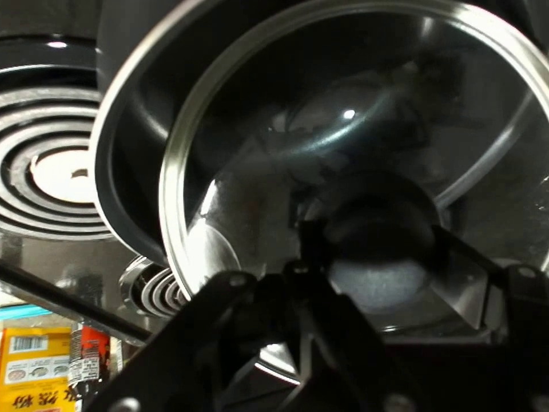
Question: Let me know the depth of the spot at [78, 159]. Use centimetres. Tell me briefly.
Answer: The depth of the spot at [78, 159] is 26.2 centimetres.

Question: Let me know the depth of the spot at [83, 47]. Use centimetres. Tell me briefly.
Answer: The depth of the spot at [83, 47] is 21.1 centimetres.

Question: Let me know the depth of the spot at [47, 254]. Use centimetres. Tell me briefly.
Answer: The depth of the spot at [47, 254] is 36.0 centimetres.

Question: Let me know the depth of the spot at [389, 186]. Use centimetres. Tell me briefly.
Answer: The depth of the spot at [389, 186] is 14.8 centimetres.

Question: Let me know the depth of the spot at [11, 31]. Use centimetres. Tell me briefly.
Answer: The depth of the spot at [11, 31] is 20.0 centimetres.

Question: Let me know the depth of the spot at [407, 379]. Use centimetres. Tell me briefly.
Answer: The depth of the spot at [407, 379] is 7.3 centimetres.

